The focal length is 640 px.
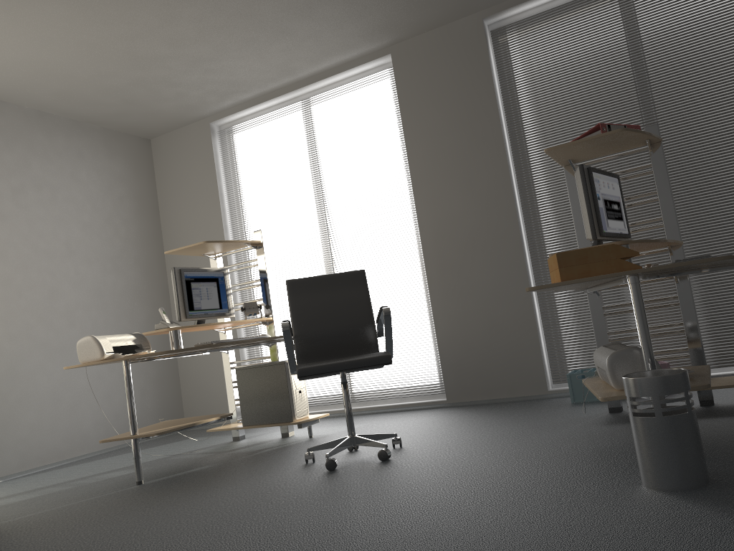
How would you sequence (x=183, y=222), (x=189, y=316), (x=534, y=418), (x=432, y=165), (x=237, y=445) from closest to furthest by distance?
(x=534, y=418), (x=189, y=316), (x=237, y=445), (x=432, y=165), (x=183, y=222)

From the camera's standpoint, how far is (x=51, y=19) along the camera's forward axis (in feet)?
13.6

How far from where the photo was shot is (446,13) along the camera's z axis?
192 inches

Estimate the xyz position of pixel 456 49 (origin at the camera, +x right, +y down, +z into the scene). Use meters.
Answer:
(0.70, -1.78, 5.02)

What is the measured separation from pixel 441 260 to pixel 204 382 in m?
2.72

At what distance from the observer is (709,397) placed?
3.40 metres

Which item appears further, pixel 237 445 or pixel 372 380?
pixel 372 380

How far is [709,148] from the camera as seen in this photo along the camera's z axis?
13.9 ft

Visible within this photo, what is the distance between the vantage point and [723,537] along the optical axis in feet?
5.27

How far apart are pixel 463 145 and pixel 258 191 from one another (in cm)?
217

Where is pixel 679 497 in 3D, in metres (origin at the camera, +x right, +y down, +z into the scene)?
(0.97, 0.69, 1.97)

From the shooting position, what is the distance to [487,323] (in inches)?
192

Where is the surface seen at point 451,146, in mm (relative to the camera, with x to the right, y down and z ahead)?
(671, -1017, 5022)

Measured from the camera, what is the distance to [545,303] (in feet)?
15.5

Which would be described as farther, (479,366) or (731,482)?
(479,366)

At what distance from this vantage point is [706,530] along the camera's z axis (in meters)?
1.67

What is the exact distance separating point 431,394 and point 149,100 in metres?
3.55

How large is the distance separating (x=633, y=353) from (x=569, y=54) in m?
2.96

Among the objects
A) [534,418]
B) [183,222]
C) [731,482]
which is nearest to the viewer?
[731,482]

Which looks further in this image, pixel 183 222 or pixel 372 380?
pixel 183 222

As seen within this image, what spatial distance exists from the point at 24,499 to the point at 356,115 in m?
3.76

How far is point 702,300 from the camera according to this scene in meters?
4.24

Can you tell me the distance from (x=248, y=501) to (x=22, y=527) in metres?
1.11
